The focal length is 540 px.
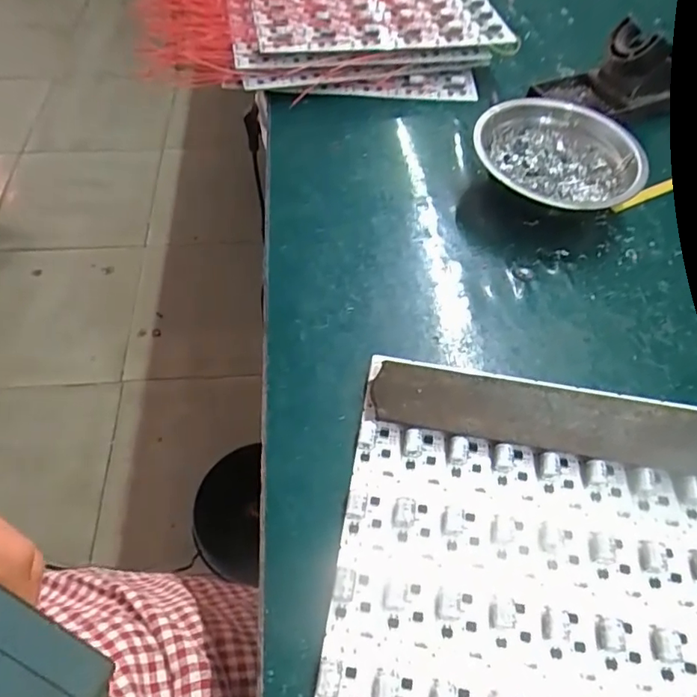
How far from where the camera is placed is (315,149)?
45.5cm

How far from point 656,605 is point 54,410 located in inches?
44.74

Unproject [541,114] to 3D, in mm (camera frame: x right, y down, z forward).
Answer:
(155, -188, 435)

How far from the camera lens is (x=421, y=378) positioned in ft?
0.997

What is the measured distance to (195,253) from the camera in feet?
4.428

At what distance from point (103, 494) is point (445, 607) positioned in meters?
0.955

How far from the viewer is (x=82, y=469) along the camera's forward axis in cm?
105.8

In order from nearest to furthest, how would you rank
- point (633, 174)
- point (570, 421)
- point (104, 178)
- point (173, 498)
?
point (570, 421) < point (633, 174) < point (173, 498) < point (104, 178)

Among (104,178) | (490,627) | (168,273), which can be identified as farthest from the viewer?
(104,178)

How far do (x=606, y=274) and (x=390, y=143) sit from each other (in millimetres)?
209

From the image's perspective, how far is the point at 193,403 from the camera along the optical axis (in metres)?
1.116

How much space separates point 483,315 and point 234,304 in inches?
37.61

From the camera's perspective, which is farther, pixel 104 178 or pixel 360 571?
pixel 104 178

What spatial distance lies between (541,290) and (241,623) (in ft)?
1.040

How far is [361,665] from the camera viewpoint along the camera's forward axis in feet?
0.812

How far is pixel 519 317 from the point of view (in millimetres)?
364

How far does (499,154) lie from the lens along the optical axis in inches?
17.04

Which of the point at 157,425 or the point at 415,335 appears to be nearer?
the point at 415,335

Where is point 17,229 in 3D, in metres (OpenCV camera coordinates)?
(-0.869, -0.311, 1.420)

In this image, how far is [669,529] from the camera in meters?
0.285

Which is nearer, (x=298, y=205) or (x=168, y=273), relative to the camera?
(x=298, y=205)

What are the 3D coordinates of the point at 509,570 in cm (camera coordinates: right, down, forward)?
(8.1, 11.2, 27.2)

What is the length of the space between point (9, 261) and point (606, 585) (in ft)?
4.980
